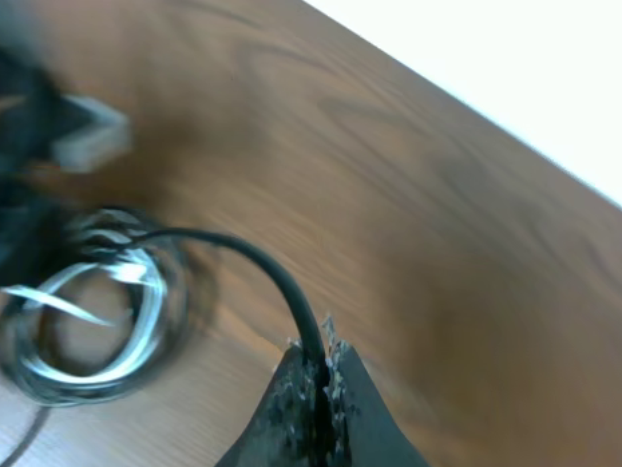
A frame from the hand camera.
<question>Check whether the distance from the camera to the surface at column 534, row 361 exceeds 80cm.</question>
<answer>no</answer>
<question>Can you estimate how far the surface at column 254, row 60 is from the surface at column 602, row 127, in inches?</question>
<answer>approx. 13.7in</answer>
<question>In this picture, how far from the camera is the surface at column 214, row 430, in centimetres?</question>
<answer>approx. 31.6cm</answer>
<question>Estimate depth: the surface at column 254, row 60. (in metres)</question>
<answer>approx. 0.438m</answer>
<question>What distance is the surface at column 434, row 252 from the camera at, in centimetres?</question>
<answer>approx. 40.1cm</answer>
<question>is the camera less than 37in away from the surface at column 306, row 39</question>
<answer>yes</answer>
